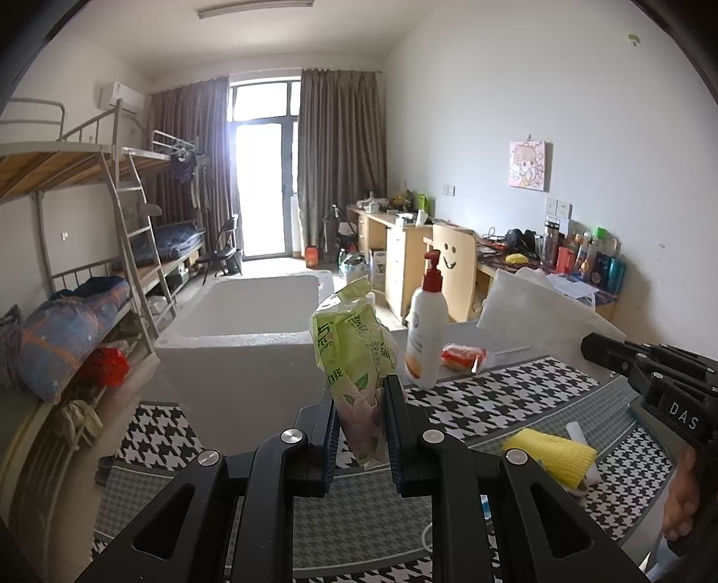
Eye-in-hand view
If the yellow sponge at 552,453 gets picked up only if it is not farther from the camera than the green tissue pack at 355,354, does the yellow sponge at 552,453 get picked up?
no
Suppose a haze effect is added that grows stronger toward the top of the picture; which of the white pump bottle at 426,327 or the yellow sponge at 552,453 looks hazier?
the white pump bottle
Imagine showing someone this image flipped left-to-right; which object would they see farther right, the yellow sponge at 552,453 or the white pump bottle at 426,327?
the white pump bottle
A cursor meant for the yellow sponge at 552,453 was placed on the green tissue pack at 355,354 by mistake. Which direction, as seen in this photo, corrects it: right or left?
right
